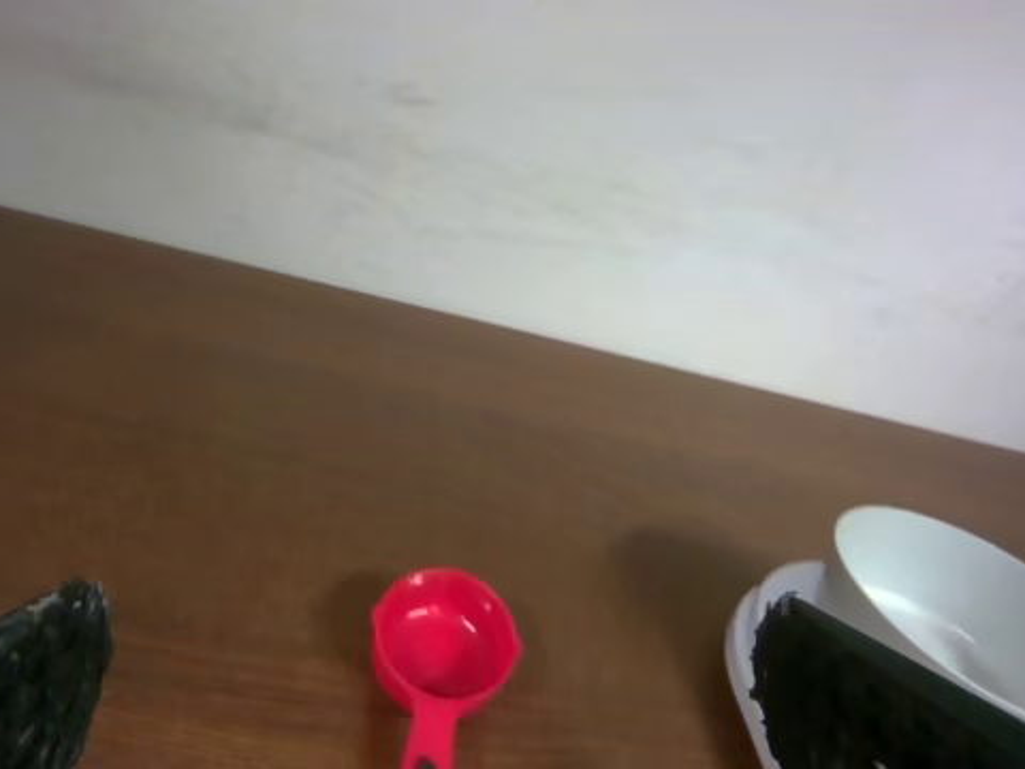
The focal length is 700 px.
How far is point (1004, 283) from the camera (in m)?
0.60
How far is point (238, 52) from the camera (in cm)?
53.6
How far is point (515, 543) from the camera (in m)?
0.38
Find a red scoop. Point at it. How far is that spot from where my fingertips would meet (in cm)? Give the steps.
Where the fingertips would meet: pixel (439, 631), depth: about 9.5 cm
Red scoop: pixel (447, 639), depth: about 29.9 cm
Forward = object depth - fingertip depth = 29.9 - 9.5 = 20.4 cm
Right of the fingertips: about 0.2 cm
Down from the fingertips: about 7.6 cm
Distance = sqrt(forward^2 + right^2 + down^2) = sqrt(20.4^2 + 0.2^2 + 7.6^2) = 21.8 cm
